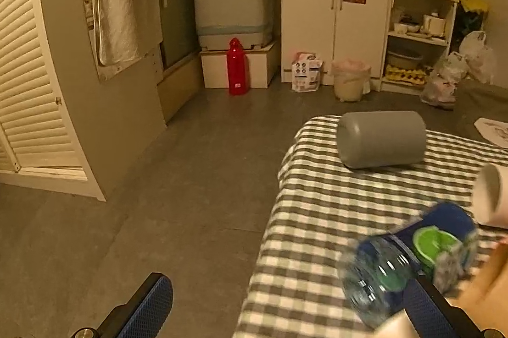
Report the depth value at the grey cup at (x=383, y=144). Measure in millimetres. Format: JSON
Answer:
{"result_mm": 307}
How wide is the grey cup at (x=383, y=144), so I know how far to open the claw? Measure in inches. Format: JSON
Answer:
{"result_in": 2.7}
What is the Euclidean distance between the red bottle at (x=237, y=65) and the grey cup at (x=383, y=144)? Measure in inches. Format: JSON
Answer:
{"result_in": 62.4}
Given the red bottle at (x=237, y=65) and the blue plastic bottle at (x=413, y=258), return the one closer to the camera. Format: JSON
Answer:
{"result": "blue plastic bottle"}
